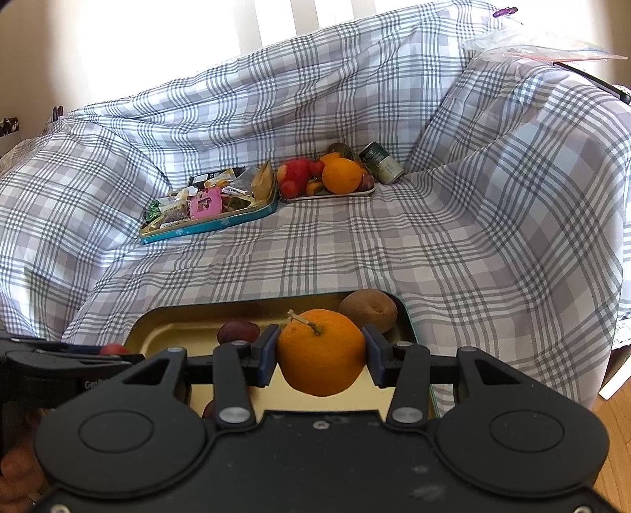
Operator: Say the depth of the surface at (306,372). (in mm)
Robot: 111 millimetres
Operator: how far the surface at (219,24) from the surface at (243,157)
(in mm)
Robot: 347 millimetres
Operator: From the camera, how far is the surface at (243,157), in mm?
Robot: 676 millimetres
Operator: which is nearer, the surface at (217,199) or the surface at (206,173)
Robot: the surface at (217,199)
